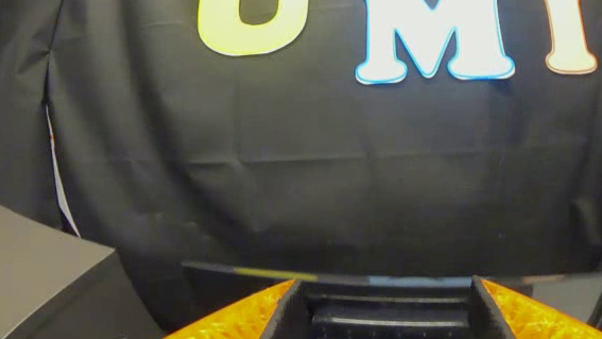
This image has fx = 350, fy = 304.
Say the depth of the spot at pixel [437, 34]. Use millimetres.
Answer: Approximately 676 mm
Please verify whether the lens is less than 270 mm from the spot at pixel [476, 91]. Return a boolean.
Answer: False
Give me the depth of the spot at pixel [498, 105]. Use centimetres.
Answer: Approximately 67.3 cm
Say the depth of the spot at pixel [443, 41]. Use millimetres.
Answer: Approximately 677 mm
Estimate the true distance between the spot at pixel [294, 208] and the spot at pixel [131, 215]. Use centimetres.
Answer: Approximately 48.2 cm
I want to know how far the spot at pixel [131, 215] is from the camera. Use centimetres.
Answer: Approximately 89.7 cm
